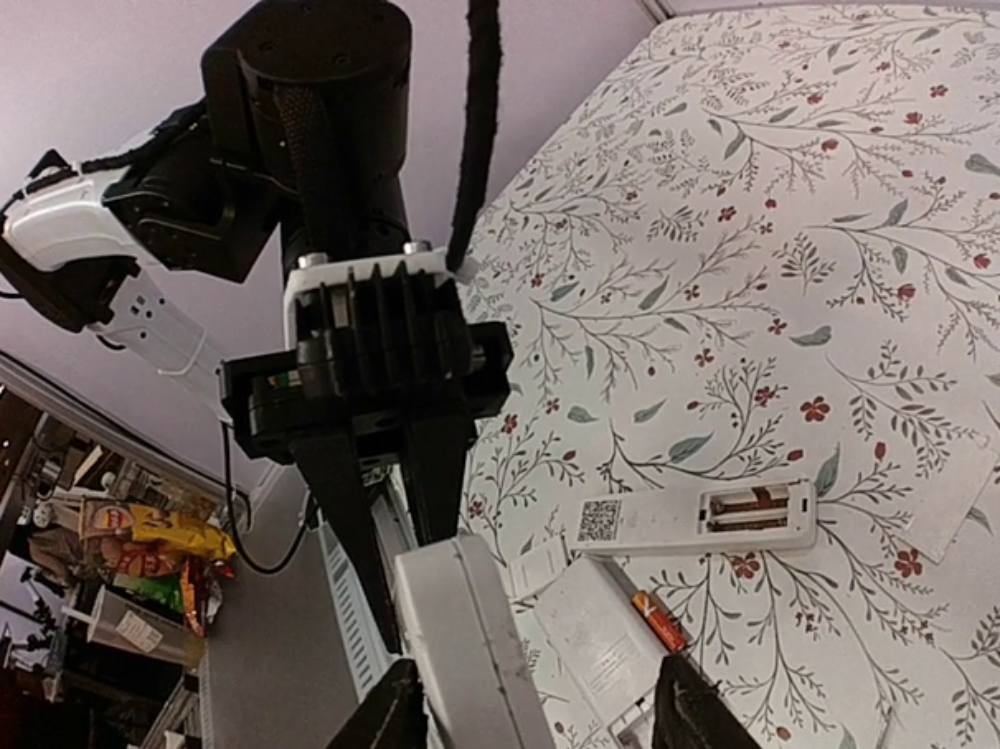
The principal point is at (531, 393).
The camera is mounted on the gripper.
Query: Give the vector from the gripper fingertips to the orange battery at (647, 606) in mm, in the camera frame with x right, y down, z forward.
Result: (64, 66, 201)
